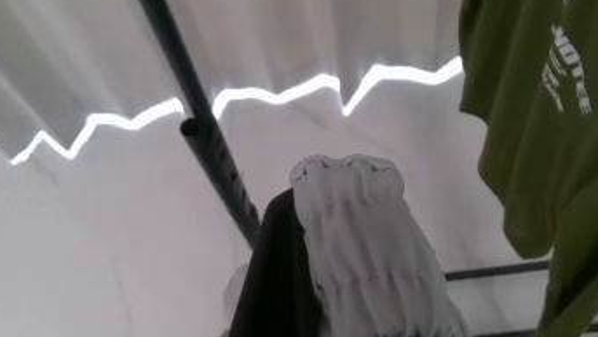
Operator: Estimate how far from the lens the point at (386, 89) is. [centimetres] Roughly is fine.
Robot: around 153 cm
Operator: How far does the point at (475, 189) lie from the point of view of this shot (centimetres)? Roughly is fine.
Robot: around 133 cm
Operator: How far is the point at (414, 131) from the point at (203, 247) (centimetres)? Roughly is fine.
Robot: around 60 cm
